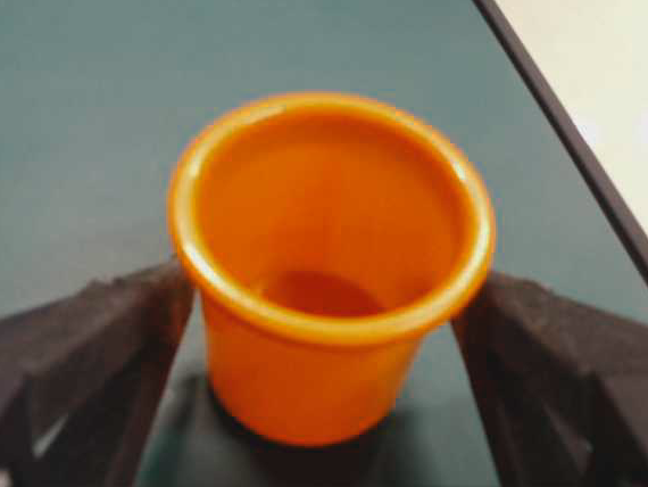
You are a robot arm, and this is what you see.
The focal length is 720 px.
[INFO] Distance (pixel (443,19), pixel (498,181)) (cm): 8
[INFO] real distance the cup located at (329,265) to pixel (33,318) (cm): 8
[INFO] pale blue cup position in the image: Not in frame
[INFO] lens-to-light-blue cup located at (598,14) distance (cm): No light-blue cup in view
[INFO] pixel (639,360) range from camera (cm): 10
